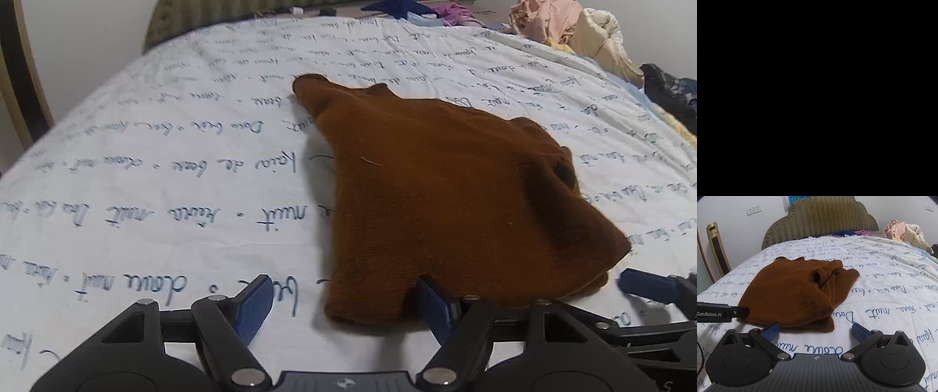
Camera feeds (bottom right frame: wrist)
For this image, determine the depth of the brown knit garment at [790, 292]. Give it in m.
The depth is 0.194 metres.
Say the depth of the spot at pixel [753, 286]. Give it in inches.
The spot at pixel [753, 286] sits about 8.1 inches away.
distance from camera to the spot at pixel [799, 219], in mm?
Somewhere near 1098 millimetres.
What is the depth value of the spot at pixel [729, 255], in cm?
Approximately 93.1 centimetres.
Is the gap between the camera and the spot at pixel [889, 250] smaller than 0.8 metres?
yes
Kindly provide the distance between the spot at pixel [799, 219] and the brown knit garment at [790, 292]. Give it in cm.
Around 129.1 centimetres, point to point.
